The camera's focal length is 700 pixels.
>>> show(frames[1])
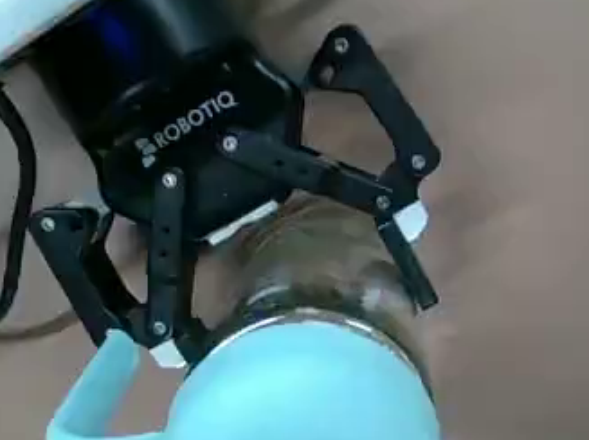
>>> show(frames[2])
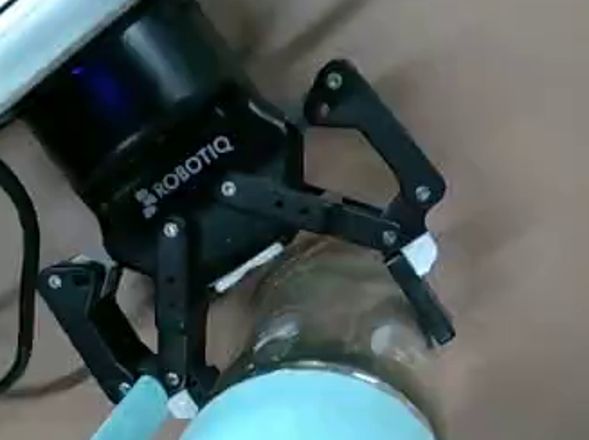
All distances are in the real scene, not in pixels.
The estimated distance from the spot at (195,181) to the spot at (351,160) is eight centimetres.
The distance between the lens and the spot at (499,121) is thirty-one centimetres.
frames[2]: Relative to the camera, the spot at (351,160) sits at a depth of thirty-one centimetres.
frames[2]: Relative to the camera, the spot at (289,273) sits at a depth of twenty-nine centimetres.
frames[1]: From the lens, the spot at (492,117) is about thirty-two centimetres away.
